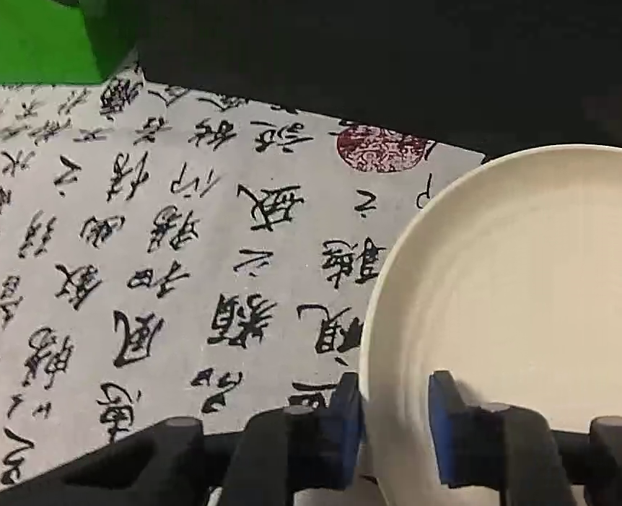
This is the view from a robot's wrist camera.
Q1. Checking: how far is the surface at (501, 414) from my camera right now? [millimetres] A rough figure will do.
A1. The surface at (501, 414) sits about 102 millimeters away.

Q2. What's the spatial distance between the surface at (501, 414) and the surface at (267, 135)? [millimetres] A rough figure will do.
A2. Around 180 millimeters, point to point.

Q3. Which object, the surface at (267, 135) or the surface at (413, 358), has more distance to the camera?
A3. The surface at (267, 135) is farther.

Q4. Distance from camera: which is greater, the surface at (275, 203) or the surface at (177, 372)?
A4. I'd go with the surface at (275, 203).

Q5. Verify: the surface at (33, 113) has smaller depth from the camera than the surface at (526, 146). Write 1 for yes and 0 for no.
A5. 0

